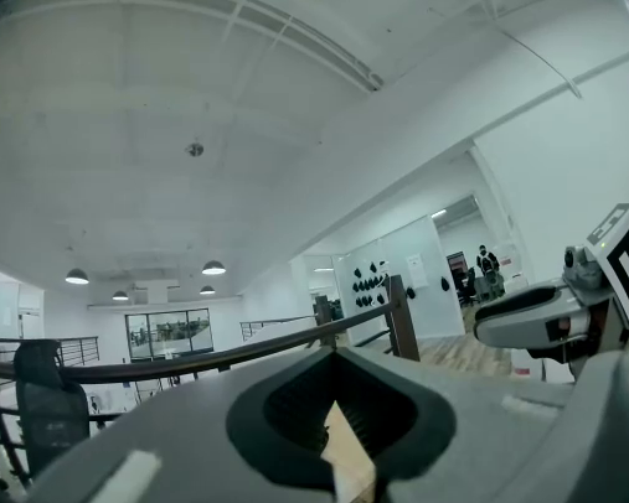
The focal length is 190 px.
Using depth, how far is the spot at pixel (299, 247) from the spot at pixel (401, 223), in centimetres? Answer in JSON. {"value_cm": 225}
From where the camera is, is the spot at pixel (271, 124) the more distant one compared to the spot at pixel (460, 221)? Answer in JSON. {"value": false}
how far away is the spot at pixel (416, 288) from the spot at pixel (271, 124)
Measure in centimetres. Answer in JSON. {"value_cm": 380}
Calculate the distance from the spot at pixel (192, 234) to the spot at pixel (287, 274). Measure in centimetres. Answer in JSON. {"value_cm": 243}
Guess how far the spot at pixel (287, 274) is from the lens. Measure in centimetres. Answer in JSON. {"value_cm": 407}
